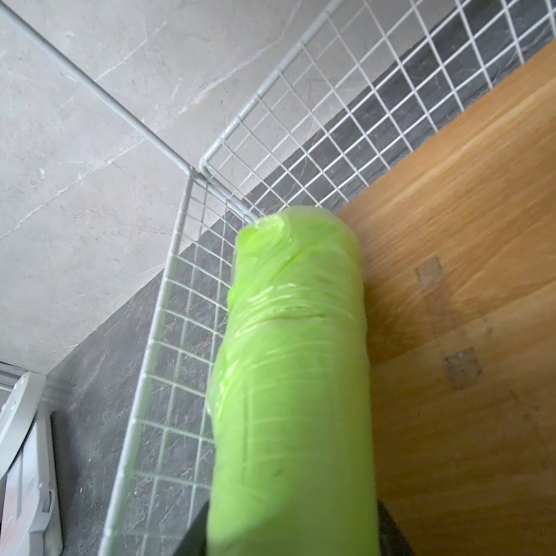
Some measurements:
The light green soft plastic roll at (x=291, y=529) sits 3 cm from the gripper's fingertips.
